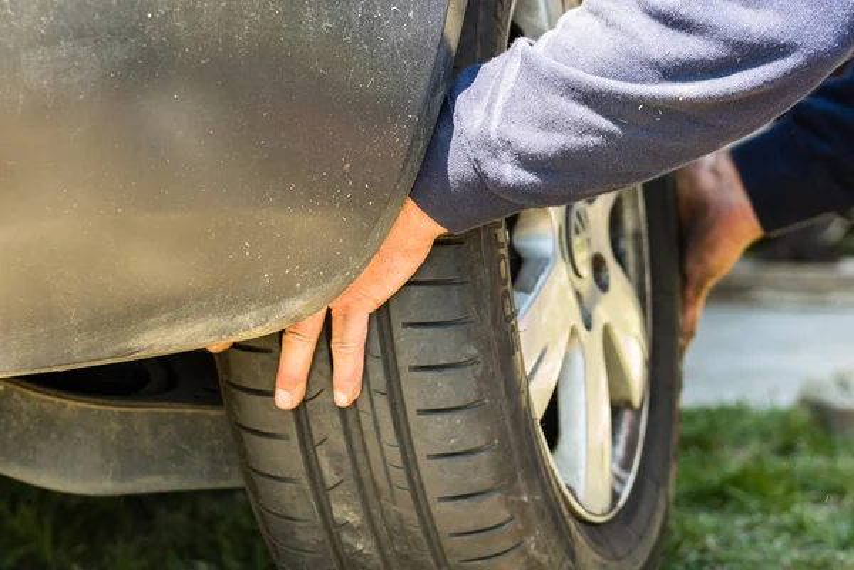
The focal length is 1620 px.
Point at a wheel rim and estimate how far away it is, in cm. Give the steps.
Location: (585, 342)
Edges: (580, 203), (597, 519)
Size in pixels = sqrt((597 - 580)^2 + (519 - 203)^2) = 316 px
Physical size ≈ 24.0 cm
Distance from the camera = focal length * physical size / size in pixels = 1620 * 24.0 / 316 = 123.0 cm
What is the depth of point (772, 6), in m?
0.859
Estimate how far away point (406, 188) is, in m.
0.916
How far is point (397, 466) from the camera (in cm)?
97.8
